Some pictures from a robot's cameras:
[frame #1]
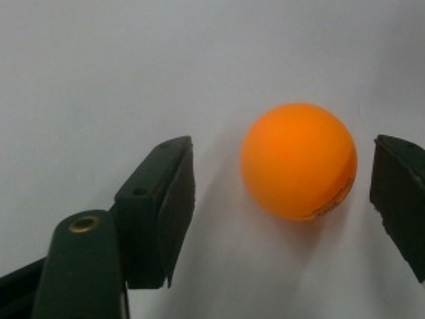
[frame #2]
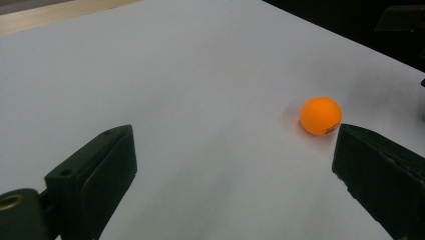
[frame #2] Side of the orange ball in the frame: right.
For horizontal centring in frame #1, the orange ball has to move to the left.
